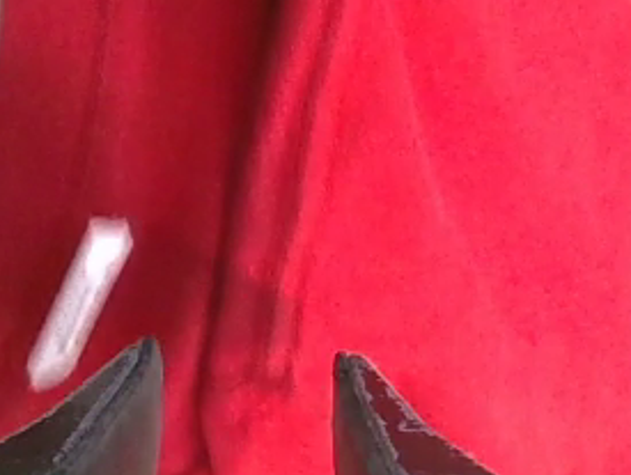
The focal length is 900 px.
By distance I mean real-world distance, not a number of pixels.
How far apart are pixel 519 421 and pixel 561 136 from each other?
82 mm

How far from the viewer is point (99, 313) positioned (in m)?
0.157

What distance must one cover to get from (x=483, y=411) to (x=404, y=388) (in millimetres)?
33

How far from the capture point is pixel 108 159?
0.148 metres

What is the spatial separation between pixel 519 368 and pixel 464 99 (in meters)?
0.084

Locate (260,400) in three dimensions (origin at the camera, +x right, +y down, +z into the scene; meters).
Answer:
(-0.011, 0.034, 0.184)

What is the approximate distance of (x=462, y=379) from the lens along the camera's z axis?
22.0 centimetres

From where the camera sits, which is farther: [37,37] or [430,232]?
[430,232]

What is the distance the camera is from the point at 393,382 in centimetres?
20.5

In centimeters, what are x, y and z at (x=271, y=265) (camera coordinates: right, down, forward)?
(-0.8, 0.5, 17.2)

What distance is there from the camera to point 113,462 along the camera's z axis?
107 mm

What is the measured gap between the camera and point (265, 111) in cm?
15.9

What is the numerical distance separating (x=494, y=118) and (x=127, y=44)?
83 millimetres

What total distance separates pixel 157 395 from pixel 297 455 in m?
0.066

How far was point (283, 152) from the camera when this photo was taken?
0.536ft

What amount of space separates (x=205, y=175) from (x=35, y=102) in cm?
3.4

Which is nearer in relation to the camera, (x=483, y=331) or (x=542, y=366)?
(x=483, y=331)

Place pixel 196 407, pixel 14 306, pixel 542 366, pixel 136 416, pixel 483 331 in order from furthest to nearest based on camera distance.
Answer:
pixel 542 366 > pixel 483 331 > pixel 196 407 > pixel 14 306 > pixel 136 416

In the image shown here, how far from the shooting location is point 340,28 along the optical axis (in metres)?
0.156

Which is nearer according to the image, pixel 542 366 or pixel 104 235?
pixel 104 235

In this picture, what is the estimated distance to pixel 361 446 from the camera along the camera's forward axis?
10.2 cm

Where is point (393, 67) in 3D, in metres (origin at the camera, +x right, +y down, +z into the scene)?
(0.014, -0.032, 0.170)

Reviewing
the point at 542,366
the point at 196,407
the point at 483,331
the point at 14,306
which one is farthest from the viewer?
the point at 542,366
